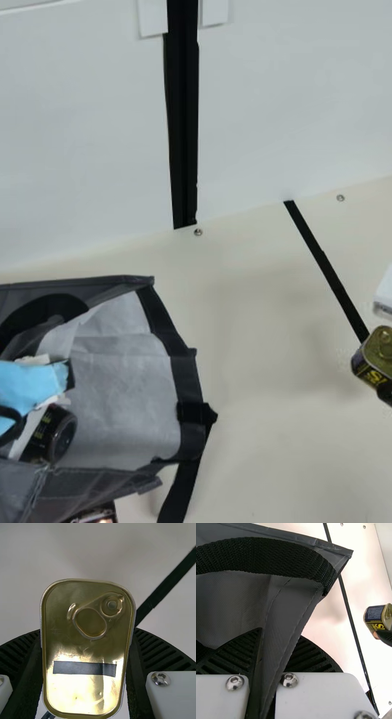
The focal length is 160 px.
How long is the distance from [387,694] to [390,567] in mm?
492

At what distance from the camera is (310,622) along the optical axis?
1.449 feet

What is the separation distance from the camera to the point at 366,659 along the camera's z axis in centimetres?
55.2

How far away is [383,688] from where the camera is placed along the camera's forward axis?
0.58 meters

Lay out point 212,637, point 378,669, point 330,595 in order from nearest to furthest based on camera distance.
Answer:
point 212,637 < point 330,595 < point 378,669

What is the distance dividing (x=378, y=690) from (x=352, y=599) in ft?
1.06

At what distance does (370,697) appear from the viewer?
54.2cm

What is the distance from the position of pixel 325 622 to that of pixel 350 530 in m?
0.37

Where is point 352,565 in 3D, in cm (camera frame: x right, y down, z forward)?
(20.2, -19.3, 56.6)

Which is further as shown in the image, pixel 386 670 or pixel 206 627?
pixel 386 670

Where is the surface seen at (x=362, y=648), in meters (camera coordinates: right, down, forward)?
(0.225, 0.090, 0.546)

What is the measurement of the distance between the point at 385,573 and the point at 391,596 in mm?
99

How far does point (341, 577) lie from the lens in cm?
53.2

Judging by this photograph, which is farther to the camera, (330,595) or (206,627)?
(330,595)

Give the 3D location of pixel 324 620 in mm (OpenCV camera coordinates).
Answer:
(89, -2, 471)

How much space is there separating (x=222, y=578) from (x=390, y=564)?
677 millimetres

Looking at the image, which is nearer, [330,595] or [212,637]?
[212,637]

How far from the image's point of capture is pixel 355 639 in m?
0.53

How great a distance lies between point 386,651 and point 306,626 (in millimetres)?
377

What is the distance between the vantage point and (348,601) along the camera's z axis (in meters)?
0.54

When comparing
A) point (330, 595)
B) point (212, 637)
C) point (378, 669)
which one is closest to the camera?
point (212, 637)

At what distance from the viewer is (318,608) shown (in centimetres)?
46.6

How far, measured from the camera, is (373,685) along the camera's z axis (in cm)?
55.8
